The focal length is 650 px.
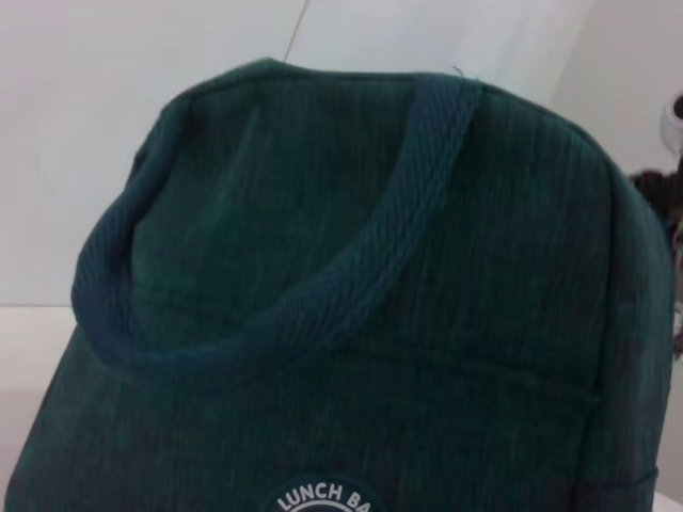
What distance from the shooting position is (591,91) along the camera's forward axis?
1612mm

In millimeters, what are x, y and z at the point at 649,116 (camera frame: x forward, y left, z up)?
(1561, -748, 340)

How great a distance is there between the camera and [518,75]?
1.304 m

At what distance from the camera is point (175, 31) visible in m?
0.507

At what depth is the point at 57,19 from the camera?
42.0cm

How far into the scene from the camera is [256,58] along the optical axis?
600mm

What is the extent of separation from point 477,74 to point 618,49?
0.679 meters

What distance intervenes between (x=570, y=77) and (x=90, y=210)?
142.5cm

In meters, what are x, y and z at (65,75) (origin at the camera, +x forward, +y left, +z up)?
(0.442, 0.181, 0.124)

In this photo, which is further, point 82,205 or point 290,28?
point 290,28

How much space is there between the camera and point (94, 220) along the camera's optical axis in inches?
20.27

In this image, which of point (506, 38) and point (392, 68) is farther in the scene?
point (506, 38)

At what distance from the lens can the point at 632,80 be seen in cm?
157.6

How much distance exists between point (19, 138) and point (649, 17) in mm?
1558

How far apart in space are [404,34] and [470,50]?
0.250 meters

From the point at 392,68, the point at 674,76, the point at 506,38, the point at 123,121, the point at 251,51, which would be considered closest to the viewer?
the point at 123,121

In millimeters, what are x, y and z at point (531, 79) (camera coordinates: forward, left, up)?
(1409, -424, 388)

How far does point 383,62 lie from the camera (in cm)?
80.8

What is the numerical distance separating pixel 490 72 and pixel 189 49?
2.503ft

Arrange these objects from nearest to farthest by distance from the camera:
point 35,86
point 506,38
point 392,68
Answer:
point 35,86
point 392,68
point 506,38

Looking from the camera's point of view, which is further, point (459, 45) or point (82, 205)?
point (459, 45)

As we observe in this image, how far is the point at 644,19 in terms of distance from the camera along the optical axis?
156.3cm

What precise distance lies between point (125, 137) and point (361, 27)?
339mm
